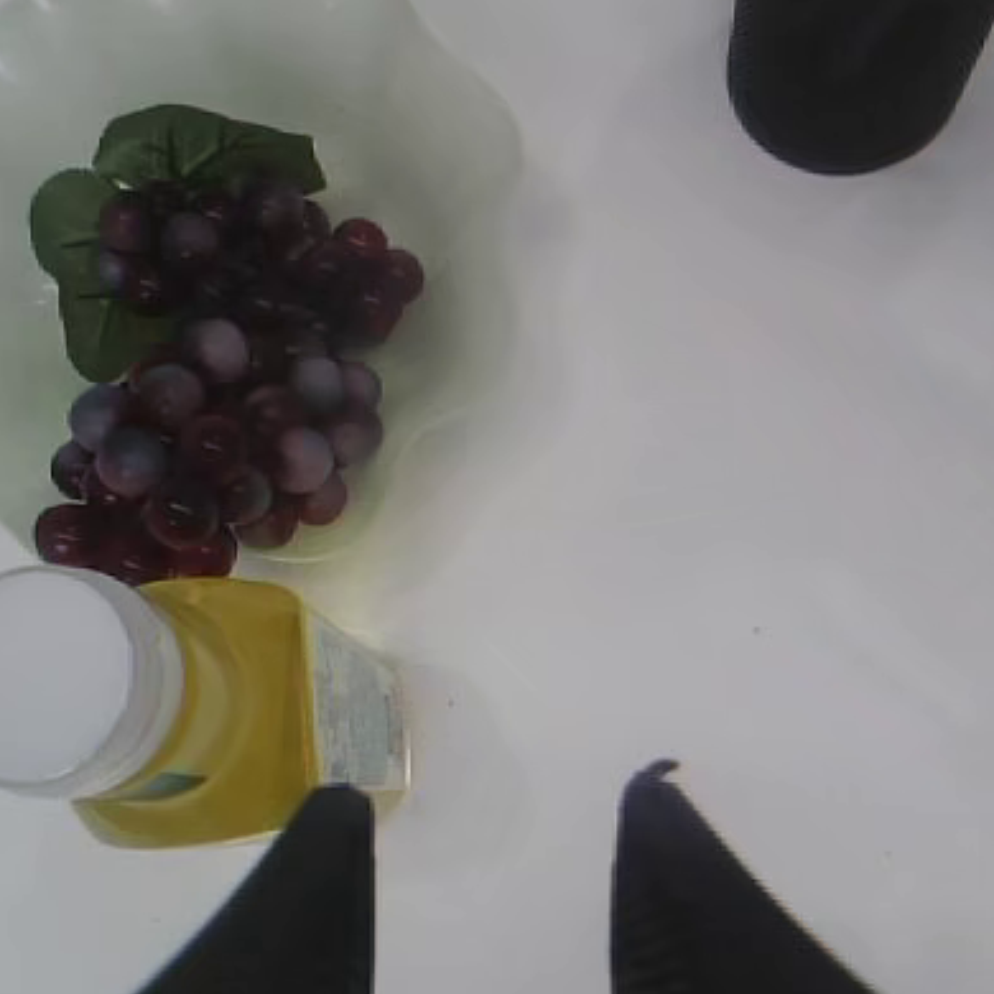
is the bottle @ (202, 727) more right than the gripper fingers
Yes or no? No.
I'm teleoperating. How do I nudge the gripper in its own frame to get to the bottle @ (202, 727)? Left: 55 mm, down: 48 mm and forward: 114 mm.
